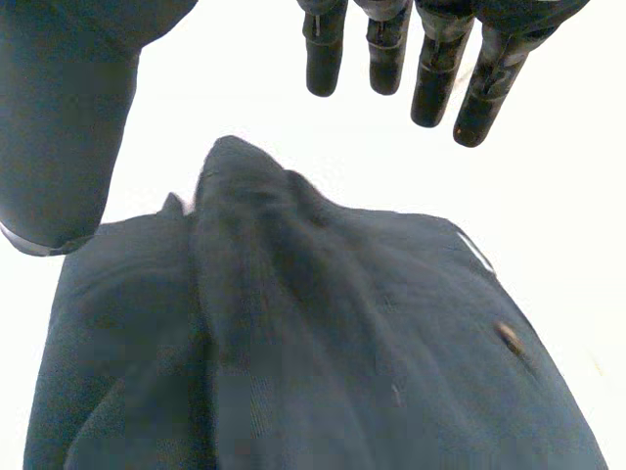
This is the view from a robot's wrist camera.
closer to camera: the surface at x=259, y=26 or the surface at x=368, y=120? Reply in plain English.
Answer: The surface at x=259, y=26 is the nearer one.
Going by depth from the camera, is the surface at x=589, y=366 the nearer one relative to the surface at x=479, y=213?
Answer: Yes
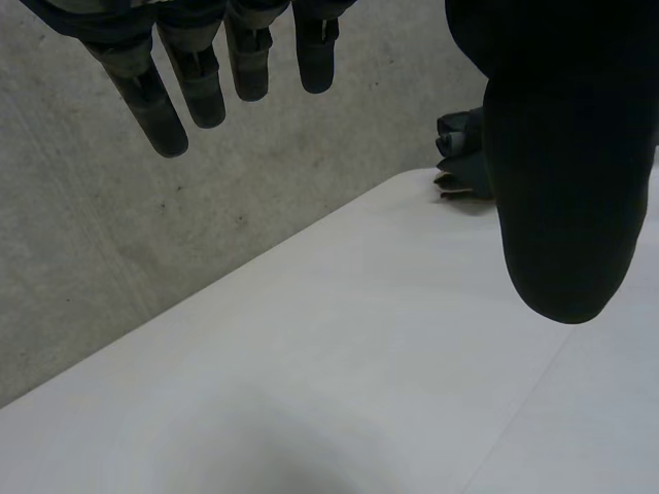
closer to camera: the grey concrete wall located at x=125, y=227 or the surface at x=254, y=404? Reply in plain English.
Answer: The surface at x=254, y=404 is the nearer one.
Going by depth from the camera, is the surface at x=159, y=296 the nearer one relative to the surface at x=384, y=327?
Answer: No
